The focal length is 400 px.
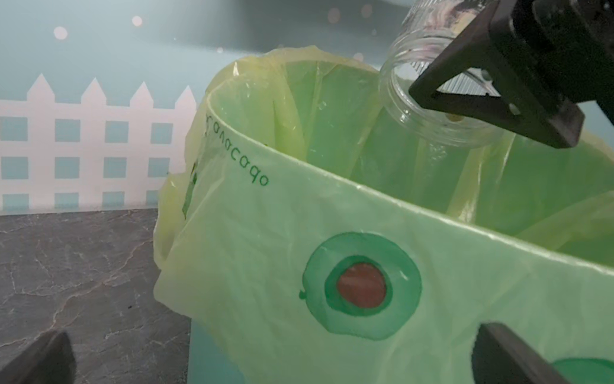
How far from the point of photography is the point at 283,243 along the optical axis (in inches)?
6.05

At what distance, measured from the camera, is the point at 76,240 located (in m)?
0.452

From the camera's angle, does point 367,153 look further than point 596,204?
Yes

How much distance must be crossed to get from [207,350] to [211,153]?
104 mm

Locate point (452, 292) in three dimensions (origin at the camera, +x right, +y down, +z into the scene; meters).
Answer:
(0.046, 0.029, 0.139)

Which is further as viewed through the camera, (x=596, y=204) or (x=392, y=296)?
(x=596, y=204)

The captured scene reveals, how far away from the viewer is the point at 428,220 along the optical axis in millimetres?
132

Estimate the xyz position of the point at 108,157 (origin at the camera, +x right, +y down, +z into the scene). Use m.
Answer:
(-0.273, -0.044, 0.521)

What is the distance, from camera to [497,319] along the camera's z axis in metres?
0.139

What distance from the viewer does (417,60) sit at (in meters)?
0.227

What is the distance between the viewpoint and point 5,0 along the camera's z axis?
0.387m

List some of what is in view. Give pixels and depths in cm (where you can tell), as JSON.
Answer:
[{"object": "green bag", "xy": [365, 280], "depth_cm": 14.4}, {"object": "jar", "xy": [430, 57]}]

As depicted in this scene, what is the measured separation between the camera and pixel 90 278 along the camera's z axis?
0.414 meters

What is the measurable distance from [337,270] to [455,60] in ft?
0.353

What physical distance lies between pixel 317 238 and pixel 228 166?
0.043 meters

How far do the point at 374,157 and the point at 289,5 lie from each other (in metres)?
0.319

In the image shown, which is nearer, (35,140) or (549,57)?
(549,57)

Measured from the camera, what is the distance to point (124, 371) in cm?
34.7
